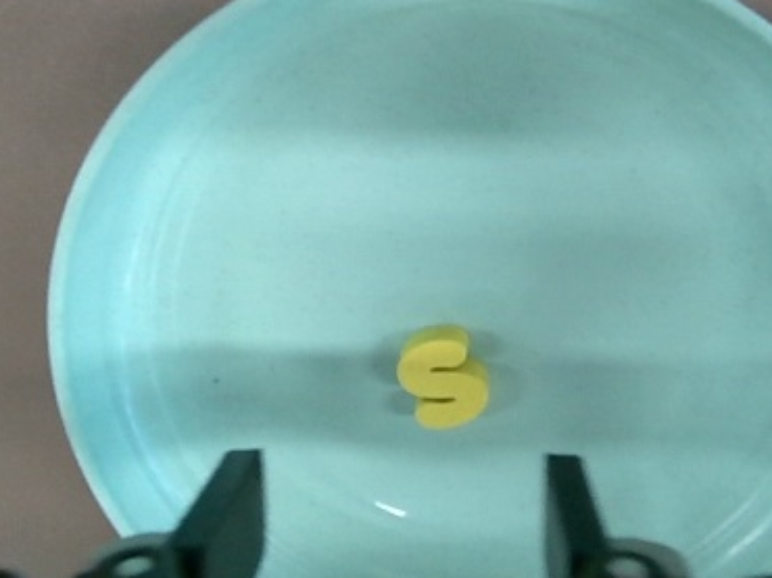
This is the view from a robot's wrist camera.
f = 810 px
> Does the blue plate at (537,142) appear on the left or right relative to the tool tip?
right
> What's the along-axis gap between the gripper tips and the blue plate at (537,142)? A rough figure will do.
approximately 3 cm
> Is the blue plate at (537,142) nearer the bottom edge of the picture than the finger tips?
no
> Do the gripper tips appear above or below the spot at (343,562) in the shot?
above
